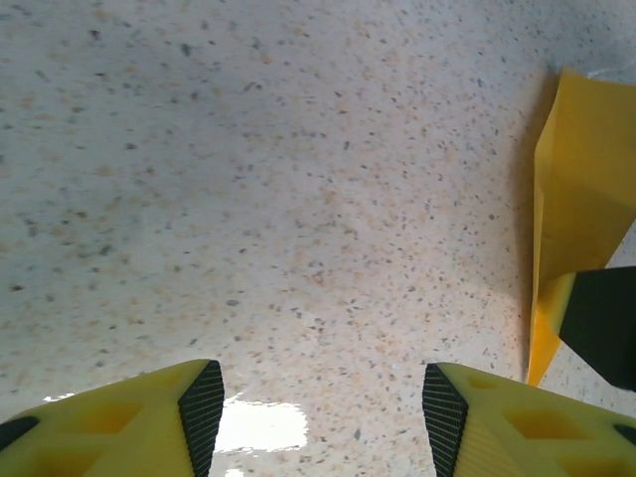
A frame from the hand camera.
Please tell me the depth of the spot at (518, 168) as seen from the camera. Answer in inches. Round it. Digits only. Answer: 9
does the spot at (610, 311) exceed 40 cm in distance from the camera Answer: no
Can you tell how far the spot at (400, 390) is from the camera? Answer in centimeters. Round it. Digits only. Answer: 19
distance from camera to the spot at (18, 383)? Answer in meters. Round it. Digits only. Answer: 0.12
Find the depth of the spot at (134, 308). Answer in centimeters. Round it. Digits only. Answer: 13
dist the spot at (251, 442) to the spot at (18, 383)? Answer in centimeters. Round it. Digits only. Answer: 8
